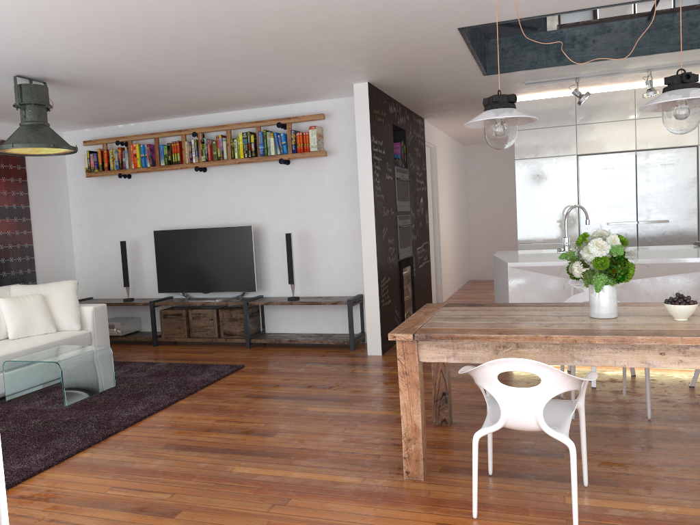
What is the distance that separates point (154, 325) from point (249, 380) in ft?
6.91

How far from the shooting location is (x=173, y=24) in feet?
11.9

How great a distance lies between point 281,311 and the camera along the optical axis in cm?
655

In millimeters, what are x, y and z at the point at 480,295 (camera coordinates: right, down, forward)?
(1989, 506, 9259)

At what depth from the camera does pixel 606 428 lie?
3.52m

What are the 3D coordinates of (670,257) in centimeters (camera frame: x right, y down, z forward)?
(238, -4, 450)

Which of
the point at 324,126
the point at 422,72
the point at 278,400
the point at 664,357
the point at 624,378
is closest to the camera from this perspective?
the point at 664,357

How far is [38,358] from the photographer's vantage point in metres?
4.63

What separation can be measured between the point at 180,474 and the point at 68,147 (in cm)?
278

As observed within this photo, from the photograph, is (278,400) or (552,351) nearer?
(552,351)

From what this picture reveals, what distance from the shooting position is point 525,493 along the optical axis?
109 inches

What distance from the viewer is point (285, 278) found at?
6.50 metres

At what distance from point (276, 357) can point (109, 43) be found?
311cm

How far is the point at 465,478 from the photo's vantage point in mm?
2963

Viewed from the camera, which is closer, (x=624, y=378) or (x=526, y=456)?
(x=526, y=456)

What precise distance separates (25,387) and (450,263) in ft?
20.7

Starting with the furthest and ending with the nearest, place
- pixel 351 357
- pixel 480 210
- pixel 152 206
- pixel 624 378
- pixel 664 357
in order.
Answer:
1. pixel 480 210
2. pixel 152 206
3. pixel 351 357
4. pixel 624 378
5. pixel 664 357

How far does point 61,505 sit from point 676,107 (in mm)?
3448

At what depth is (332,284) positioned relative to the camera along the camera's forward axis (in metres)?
6.33

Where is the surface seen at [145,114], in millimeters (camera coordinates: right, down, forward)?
(-2167, -1572, 6439)

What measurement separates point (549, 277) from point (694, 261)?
3.30 ft

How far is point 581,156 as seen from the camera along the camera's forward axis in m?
6.36

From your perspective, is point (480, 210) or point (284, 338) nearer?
point (284, 338)
